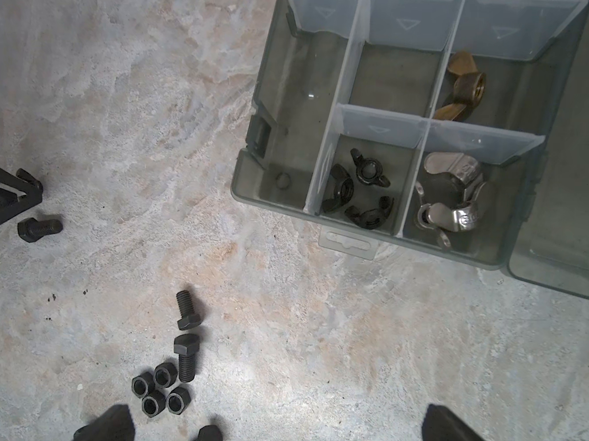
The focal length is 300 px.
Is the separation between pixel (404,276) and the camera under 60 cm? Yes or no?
Yes

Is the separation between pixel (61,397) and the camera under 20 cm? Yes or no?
No

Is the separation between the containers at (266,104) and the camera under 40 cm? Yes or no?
Yes

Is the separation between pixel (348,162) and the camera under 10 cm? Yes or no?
No

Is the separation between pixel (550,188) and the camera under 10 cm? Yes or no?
No

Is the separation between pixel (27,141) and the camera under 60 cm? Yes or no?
Yes

